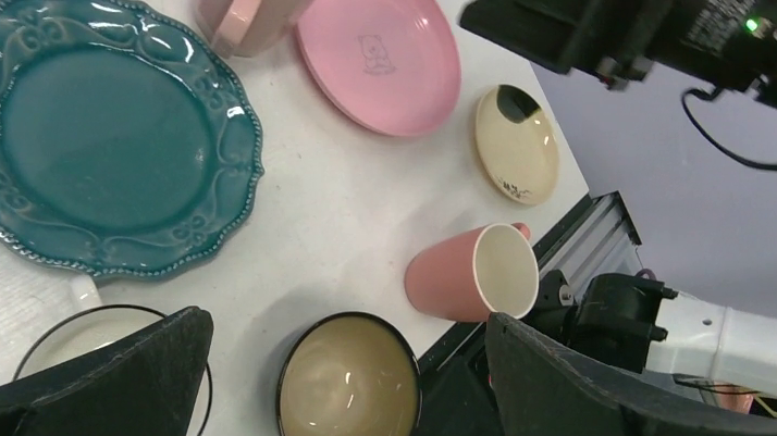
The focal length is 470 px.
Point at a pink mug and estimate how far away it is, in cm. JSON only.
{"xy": [471, 274], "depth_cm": 37.4}
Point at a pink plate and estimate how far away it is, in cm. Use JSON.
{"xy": [379, 49], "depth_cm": 48.4}
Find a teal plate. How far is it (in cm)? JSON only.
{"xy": [90, 129], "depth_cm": 32.2}
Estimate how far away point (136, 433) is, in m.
0.10
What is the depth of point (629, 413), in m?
0.07
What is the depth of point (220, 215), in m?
0.35
